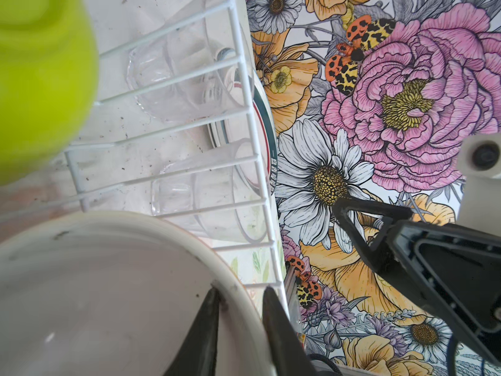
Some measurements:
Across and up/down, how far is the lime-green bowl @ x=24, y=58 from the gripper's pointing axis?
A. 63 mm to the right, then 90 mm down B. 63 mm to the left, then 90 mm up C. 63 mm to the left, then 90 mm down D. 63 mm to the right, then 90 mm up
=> B
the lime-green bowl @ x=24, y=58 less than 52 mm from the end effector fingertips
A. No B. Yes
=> A
